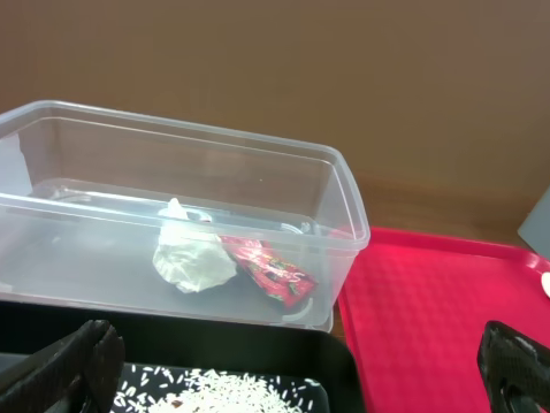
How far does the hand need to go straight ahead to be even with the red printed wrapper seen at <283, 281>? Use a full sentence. Along where the gripper points, the separation between its tips and the red printed wrapper seen at <283, 281> is 15.7 centimeters.
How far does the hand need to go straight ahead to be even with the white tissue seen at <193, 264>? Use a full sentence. Along where the gripper points, the separation between its tips and the white tissue seen at <193, 264> is 15.1 centimeters.
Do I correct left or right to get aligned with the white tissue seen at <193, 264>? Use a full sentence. To reach the white tissue seen at <193, 264>, the hand has to go left.
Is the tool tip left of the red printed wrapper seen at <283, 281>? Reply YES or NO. NO
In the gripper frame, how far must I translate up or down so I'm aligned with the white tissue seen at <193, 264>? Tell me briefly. Move 8.1 centimeters down.
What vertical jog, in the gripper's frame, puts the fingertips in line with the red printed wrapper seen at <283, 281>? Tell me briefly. You'd move 10.0 centimeters down.
